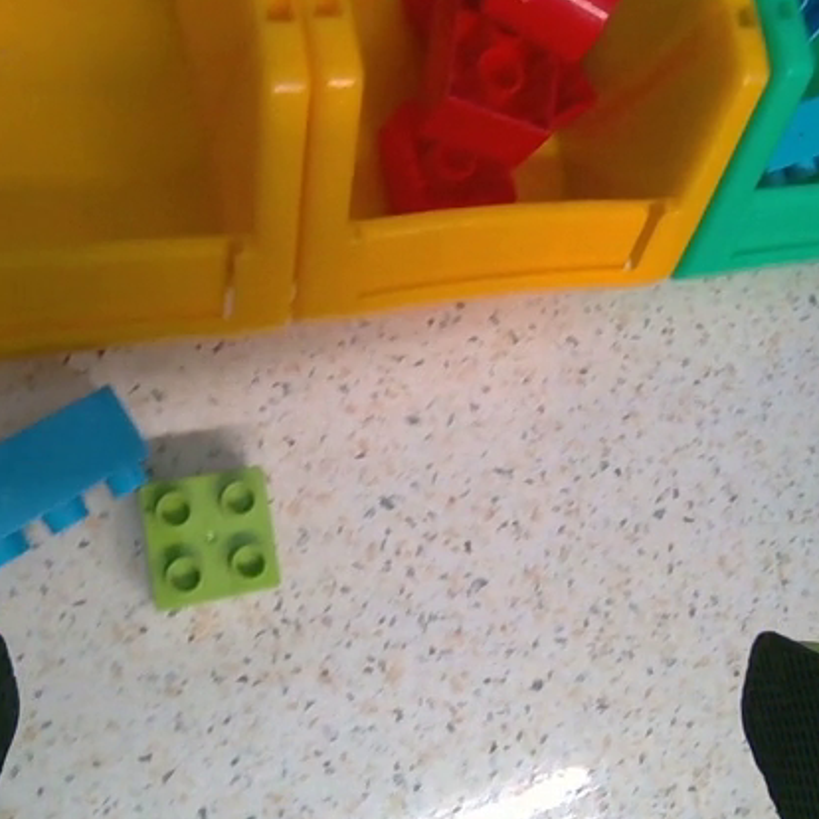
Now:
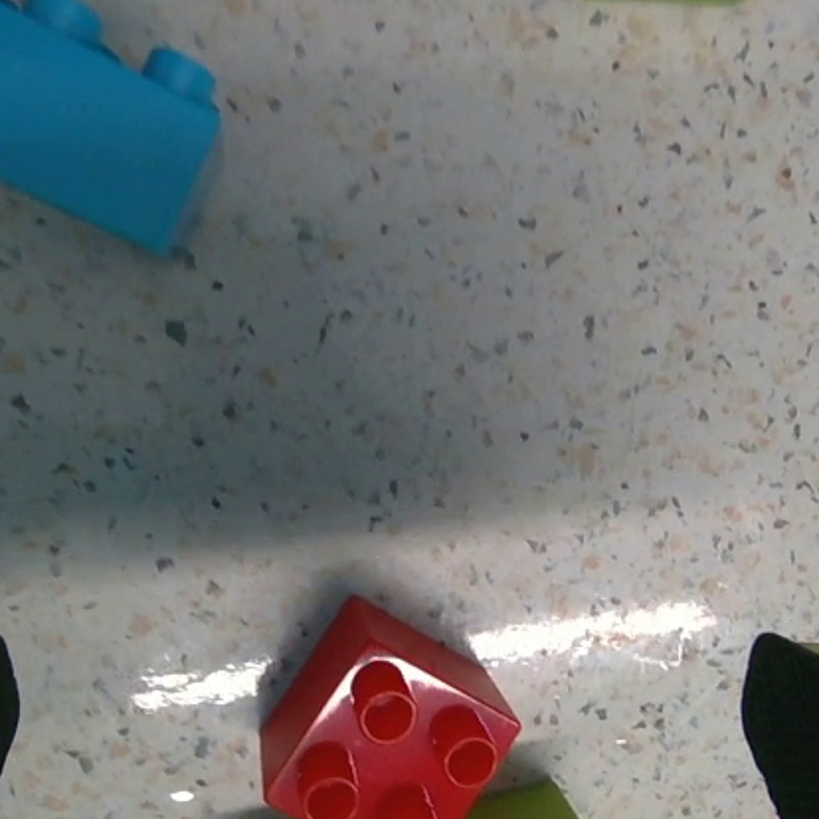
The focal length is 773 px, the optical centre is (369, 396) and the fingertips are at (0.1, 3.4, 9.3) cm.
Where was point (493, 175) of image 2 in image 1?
[115, 732]
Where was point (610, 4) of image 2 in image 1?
[180, 606]
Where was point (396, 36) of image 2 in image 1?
[33, 660]
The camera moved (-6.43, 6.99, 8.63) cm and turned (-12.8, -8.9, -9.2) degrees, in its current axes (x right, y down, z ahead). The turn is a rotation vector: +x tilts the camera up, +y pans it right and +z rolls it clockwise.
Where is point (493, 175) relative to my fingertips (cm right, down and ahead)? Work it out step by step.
Same point in image 1: (115, 732)
Lens distortion: small
With the camera's turn undone = (115, 732) rotated by (12.8, 8.9, 9.2) degrees = (222, 503)
Shift in y = 503 - 175 = 328 px
Pixels from centre = 503 - 396 = 107 px
Depth = (focal length · move down - pixels from centre · move ahead) / shift = (773 · 6.99 - 107 · 8.63) / 328 = (5403.27 - 923.41) / 328 = 4479.86 / 328 = 13.7 cm
Right of the camera = (x - centre x) · depth / focal length = (493 - 369) · 13.7 / 773 = 2.2 cm
Down from the camera = (y - centre y) · depth / focal length = (175 - 396) · 13.7 / 773 = -3.9 cm
From the fingertips = (right, down, depth) - fingertips = (2.2, -3.9, 13.7) - (0.1, 3.4, 9.3) = (2.1, -7.3, 4.4) cm
Between the fingers? no
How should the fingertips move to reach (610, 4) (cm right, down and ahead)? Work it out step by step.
Same point in image 1: (180, 606)
Lens distortion: small
With the camera's turn undone = (180, 606) rotated by (12.8, 8.9, 9.2) degrees = (292, 404)
Shift in y = 404 - 4 = 400 px
Pixels from centre = 404 - 396 = 8 px
Depth = (focal length · move down - pixels from centre · move ahead) / shift = (773 · 6.99 - 8 · 8.63) / 400 = (5403.27 - 69.04) / 400 = 5334.23 / 400 = 13.3 cm
Right of the camera = (x - centre x) · depth / focal length = (610 - 369) · 13.3 / 773 = 4.1 cm
Down from the camera = (y - centre y) · depth / focal length = (4 - 396) · 13.3 / 773 = -6.7 cm
From the fingertips = (right, down, depth) - fingertips = (4.1, -6.7, 13.3) - (0.1, 3.4, 9.3) = (4.0, -10.1, 4.0) cm
Between the fingers? no
